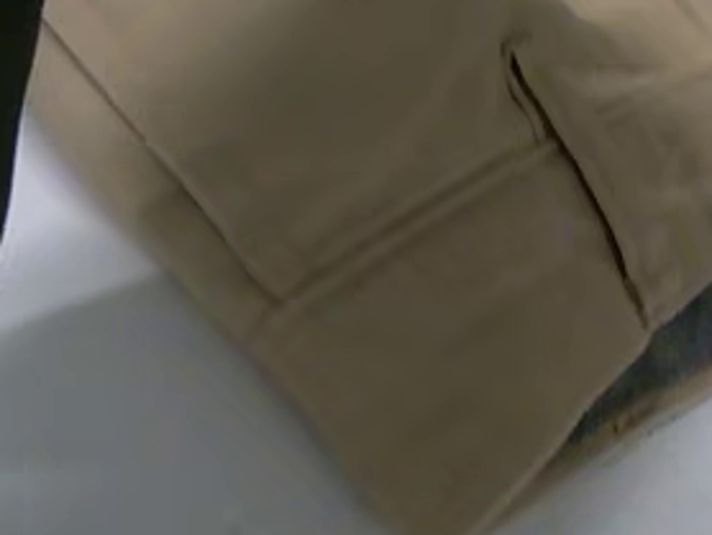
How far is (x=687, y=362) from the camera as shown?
0.614 feet

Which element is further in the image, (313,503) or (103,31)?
(103,31)

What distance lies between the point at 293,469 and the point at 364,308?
25mm

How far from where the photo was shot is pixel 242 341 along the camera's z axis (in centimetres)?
15.1

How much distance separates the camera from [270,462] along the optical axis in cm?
14.5

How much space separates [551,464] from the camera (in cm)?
16.1

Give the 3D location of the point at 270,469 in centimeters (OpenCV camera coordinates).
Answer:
(-1.2, 2.8, 14.4)

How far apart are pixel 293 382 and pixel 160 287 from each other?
24 mm

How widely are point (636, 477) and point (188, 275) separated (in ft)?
0.264

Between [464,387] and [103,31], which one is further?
[103,31]

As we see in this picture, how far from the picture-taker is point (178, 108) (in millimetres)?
167

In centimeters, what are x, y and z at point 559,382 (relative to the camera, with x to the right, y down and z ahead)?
(3.2, 1.8, 15.4)

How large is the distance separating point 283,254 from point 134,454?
35mm

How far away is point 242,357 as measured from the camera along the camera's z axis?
152 millimetres

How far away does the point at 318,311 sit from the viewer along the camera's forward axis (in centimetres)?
14.9

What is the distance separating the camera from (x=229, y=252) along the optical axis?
155 millimetres

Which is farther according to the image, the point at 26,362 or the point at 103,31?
the point at 103,31

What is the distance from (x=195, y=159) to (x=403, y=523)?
0.064 meters

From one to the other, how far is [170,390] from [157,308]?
13mm

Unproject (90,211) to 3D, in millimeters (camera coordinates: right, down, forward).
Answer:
(-39, -8, 158)

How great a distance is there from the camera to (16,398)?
5.48 inches
